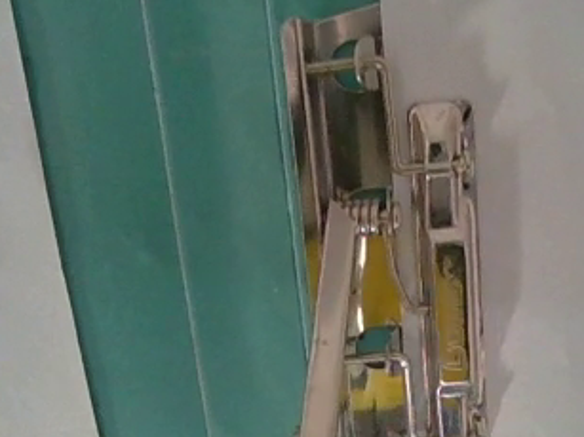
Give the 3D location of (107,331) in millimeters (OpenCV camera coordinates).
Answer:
(-33, 20, 135)

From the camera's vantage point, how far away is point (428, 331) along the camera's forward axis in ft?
0.406

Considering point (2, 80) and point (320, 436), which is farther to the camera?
point (2, 80)

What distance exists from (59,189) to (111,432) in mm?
45

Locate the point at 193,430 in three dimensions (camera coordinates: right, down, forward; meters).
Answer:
(-0.018, 0.039, 0.137)

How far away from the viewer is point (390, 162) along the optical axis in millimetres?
121

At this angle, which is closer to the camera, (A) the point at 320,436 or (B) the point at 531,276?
(A) the point at 320,436

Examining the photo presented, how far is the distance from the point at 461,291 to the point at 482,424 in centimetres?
2.5

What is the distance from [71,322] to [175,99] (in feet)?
0.144

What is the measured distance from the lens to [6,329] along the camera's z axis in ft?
0.448

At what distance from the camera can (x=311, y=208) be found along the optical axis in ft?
0.407

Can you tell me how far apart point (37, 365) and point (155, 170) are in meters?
0.043

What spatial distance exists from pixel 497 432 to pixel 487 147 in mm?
51

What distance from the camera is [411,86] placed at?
0.121 meters

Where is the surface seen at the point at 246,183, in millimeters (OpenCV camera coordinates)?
(-8, -6, 128)

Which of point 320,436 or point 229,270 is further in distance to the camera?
point 229,270

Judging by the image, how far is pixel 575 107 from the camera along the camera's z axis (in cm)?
12.1

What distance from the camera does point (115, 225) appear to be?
0.131m

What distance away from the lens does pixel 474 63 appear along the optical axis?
121mm

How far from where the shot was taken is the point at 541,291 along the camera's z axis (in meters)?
0.126
